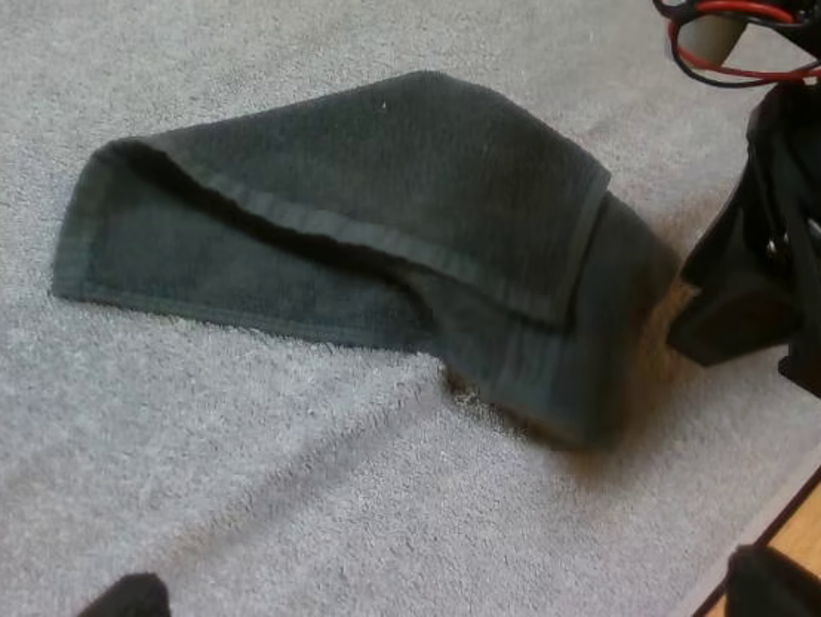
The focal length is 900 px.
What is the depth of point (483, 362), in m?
0.391
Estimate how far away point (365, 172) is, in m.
0.415
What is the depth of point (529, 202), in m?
0.420
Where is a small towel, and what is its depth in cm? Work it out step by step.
Pixel: (406, 212)
Edges: (110, 144), (653, 302)
Apparent size = sqrt((653 - 110)^2 + (302 - 144)^2) = 566 px
Physical size ≈ 25.8 cm
Distance from the camera = focal length * physical size / apparent size = 900 * 25.8 / 566 = 41.0 cm
